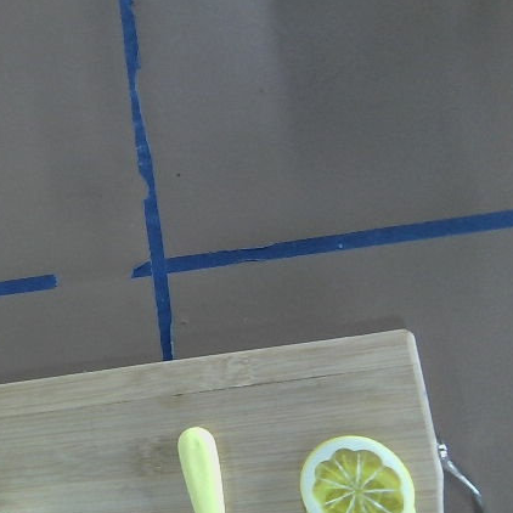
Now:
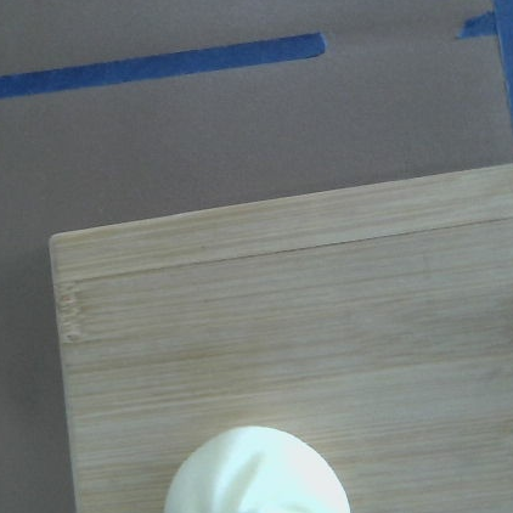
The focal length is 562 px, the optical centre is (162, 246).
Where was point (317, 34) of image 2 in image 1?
[53, 275]
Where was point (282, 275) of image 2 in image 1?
[19, 428]
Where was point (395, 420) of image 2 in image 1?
[75, 511]
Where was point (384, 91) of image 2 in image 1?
[89, 311]
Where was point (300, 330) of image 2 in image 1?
[28, 459]
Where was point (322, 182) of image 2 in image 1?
[55, 366]
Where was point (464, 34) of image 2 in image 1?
[133, 276]
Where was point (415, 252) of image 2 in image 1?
[86, 418]
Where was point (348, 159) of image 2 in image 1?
[68, 352]
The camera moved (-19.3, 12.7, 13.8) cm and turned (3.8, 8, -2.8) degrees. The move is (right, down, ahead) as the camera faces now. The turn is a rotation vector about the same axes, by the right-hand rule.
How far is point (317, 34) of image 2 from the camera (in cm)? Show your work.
In image 1: (53, 275)
Lens distortion: small
With the camera's turn undone = (53, 275) rotated by (-3.8, -8, 2.8) degrees = (-34, 307)
Parallax in x = -34 − 317 = -351 px
Pixels from centre = -34 − 162 = -196 px
Depth = (focal length × move right − pixels from centre × move ahead) / parallax = (562 × (-19.3) − (-196) × 13.8) / (-351) = (-10846.6 − (-2704.8)) / (-351) = -8141.8 / (-351) = 23.2 cm
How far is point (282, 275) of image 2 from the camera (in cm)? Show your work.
In image 1: (19, 428)
Lens distortion: small
With the camera's turn undone = (19, 428) rotated by (-3.8, -8, 2.8) degrees = (-84, 471)
Parallax in x = -84 − 282 = -366 px
Pixels from centre = -84 − 162 = -246 px
Depth = (focal length × move right − pixels from centre × move ahead) / parallax = (562 × (-19.3) − (-246) × 13.8) / (-366) = (-10846.6 − (-3394.8)) / (-366) = -7451.8 / (-366) = 20.4 cm
